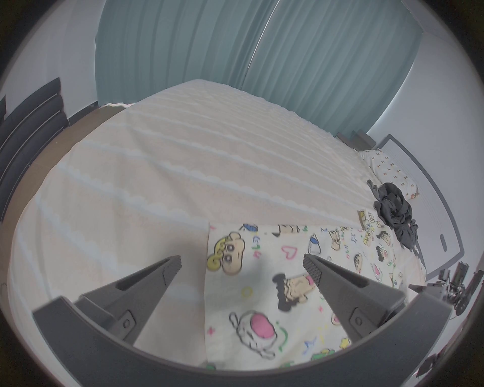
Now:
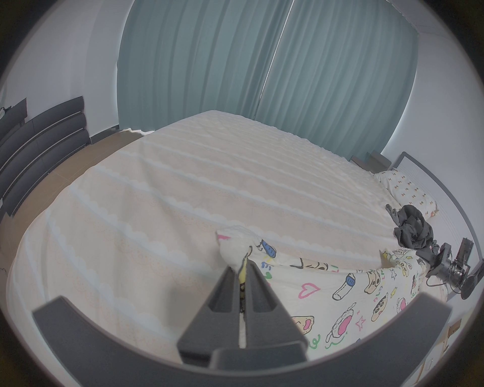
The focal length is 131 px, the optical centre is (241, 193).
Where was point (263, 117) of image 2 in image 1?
[251, 88]
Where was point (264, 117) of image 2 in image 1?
[252, 88]
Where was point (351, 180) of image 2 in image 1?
[336, 154]
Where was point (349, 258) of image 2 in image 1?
[332, 220]
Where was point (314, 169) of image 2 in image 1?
[301, 141]
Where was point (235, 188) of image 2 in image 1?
[227, 153]
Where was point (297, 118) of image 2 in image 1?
[286, 91]
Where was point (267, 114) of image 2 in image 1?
[254, 85]
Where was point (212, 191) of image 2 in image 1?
[206, 155]
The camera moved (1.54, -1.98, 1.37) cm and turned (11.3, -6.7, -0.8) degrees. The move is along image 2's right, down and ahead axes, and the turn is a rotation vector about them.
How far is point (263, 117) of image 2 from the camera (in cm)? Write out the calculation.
In image 1: (251, 88)
Lens distortion: too large to triangulate
Estimated depth ≈ 111.0 cm
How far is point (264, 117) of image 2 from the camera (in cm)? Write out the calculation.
In image 1: (252, 88)
Lens distortion: too large to triangulate
Estimated depth ≈ 110.5 cm
